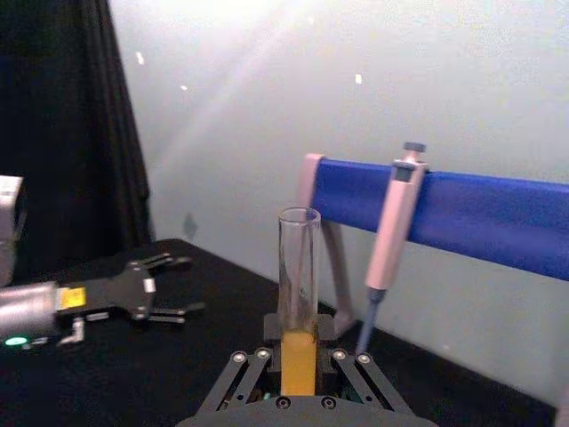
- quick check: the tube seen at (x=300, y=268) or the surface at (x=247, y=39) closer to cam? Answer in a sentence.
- Comparing the tube seen at (x=300, y=268) with the surface at (x=247, y=39), the nearer to the camera is the tube seen at (x=300, y=268).
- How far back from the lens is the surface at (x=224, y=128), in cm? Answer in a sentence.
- Relative to the camera, the surface at (x=224, y=128) sits at a depth of 69.2 cm.
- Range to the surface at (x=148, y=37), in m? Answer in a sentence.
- The estimated depth of the surface at (x=148, y=37) from the camera is 0.803 m.
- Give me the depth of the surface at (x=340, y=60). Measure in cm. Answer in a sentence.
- From the viewpoint of this photo, the surface at (x=340, y=60) is 47.6 cm away.
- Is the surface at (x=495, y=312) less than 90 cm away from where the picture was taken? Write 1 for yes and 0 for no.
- 1
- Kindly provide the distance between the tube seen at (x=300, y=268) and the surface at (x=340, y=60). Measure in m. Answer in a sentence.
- The tube seen at (x=300, y=268) and the surface at (x=340, y=60) sit about 0.420 m from each other.
